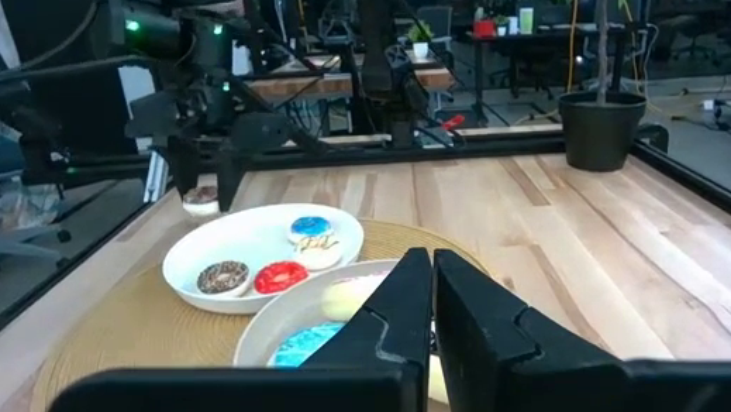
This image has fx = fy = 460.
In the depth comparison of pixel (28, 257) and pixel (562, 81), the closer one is pixel (28, 257).
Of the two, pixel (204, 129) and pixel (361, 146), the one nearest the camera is pixel (204, 129).
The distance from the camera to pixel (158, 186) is 70.1 cm.
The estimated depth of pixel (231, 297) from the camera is 40.3 cm.
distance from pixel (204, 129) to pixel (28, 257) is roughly 220.8 cm
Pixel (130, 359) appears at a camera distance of 35.3 cm.
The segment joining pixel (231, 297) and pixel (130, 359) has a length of 8.6 cm.
